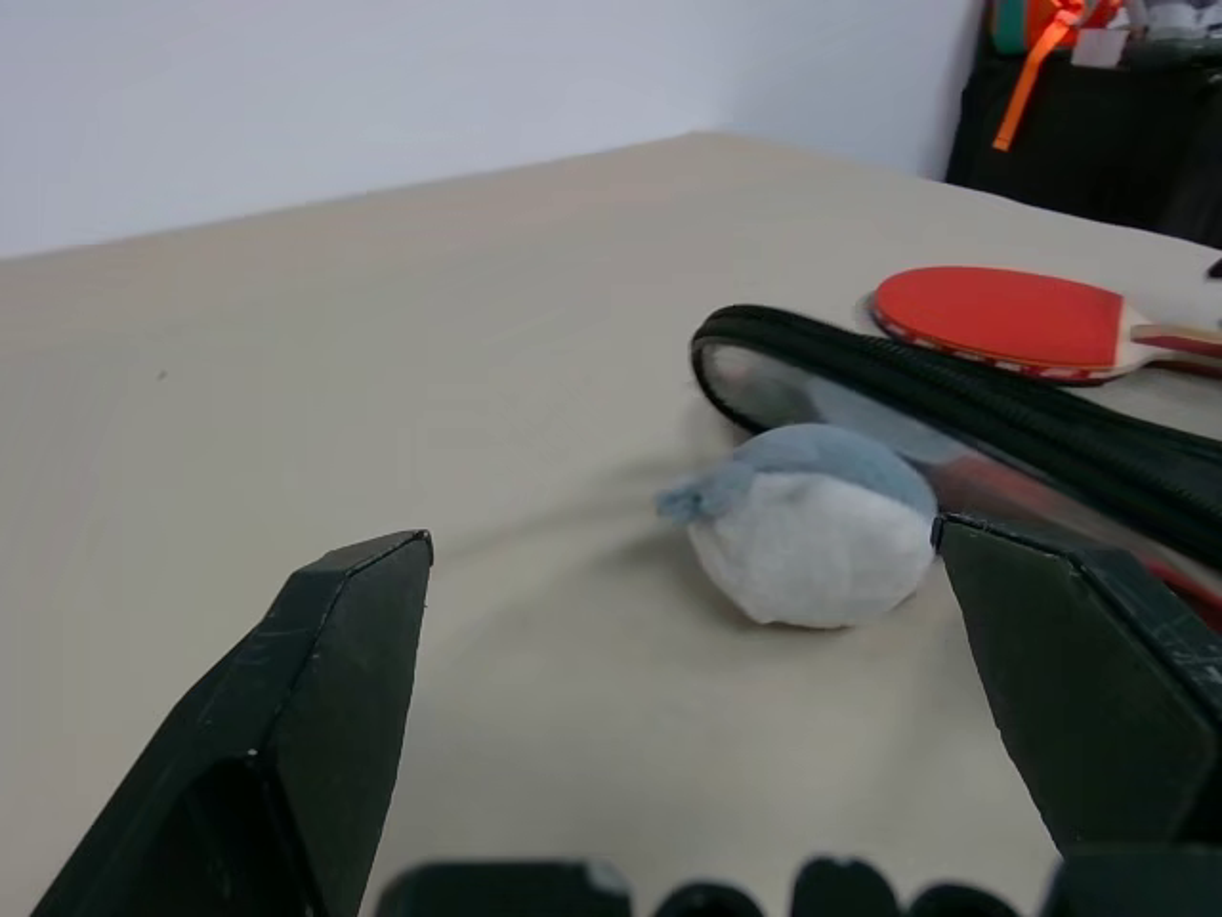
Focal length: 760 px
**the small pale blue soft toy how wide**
Roughly 2.7 inches.

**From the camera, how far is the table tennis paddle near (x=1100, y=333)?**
Roughly 16.6 inches.

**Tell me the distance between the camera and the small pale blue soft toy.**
Roughly 8.7 inches.

